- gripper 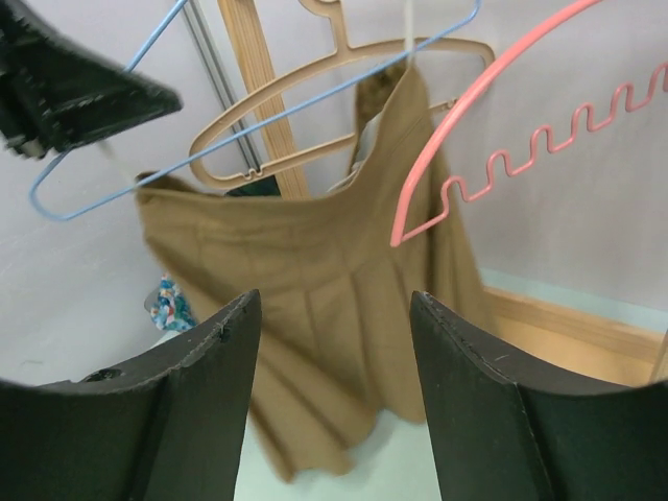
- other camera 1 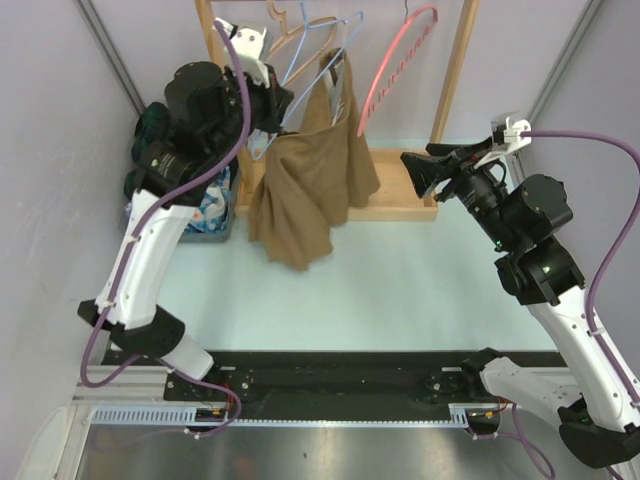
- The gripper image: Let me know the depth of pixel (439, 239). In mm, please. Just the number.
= 446
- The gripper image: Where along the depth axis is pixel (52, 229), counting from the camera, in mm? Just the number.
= 709
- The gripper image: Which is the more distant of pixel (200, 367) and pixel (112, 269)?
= pixel (112, 269)
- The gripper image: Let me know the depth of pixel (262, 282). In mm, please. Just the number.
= 380
